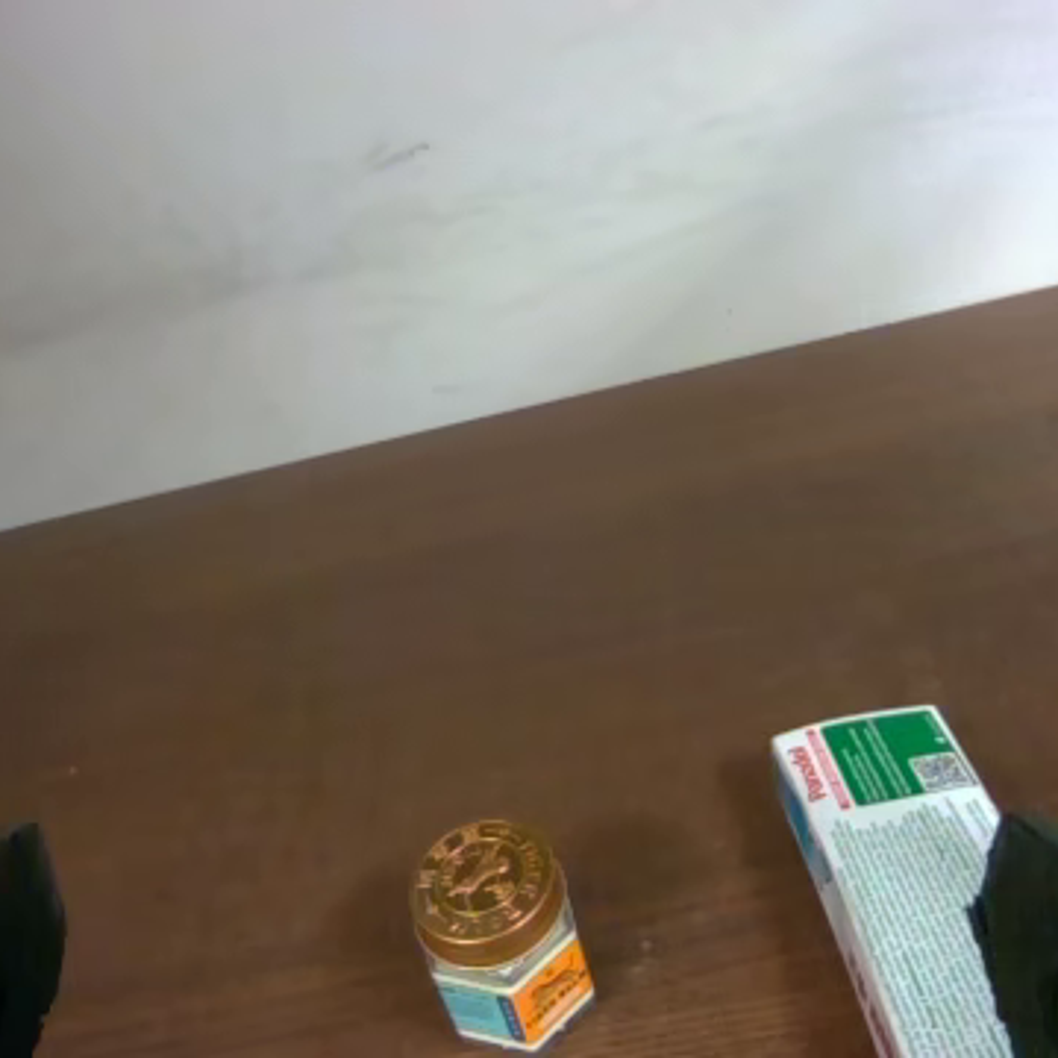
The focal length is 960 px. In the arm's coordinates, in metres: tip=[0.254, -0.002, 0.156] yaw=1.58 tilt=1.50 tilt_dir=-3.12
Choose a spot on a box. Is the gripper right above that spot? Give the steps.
Box: pixel (889, 806)
Where the gripper would land: below the picture
Error right in the picture ≈ 0.071 m
Error up in the picture ≈ 0.124 m
Picture right, in the arm's axes = (cos(yaw), sin(yaw)) = (cos(1.58), sin(1.58)) = (-0.009, 1.000)
Picture up, in the arm's axes = (-sin(yaw), cos(yaw)) = (-1.000, -0.009)
Move = error right * picture right + error up * picture up = 0.071 * (-0.009, 1.000) + 0.124 * (-1.000, -0.009) = (-0.125, 0.070) m
New position = tip + move = (0.254, -0.002) + (-0.125, 0.070) = (0.129, 0.068) m
Distance to move = sqrt((-0.125)^2 + 0.070^2) = 0.143 m
Lined up (within 0.02 m)? 0.143 >= 0.02, so no
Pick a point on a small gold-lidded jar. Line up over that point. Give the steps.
Small gold-lidded jar: pixel (498, 930)
Where the gripper would land: below the picture
Error right in the picture ≈ -0.034 m
Error up in the picture ≈ 0.088 m
Picture right, in the arm's axes = (cos(yaw), sin(yaw)) = (cos(1.58), sin(1.58)) = (-0.009, 1.000)
Picture up, in the arm's axes = (-sin(yaw), cos(yaw)) = (-1.000, -0.009)
Move = error right * picture right + error up * picture up = -0.034 * (-0.009, 1.000) + 0.088 * (-1.000, -0.009) = (-0.088, -0.035) m
New position = tip + move = (0.254, -0.002) + (-0.088, -0.035) = (0.166, -0.037) m
Distance to move = sqrt((-0.088)^2 + (-0.035)^2) = 0.095 m
Lined up before the move (within 0.02 m)? 0.095 >= 0.02, so no
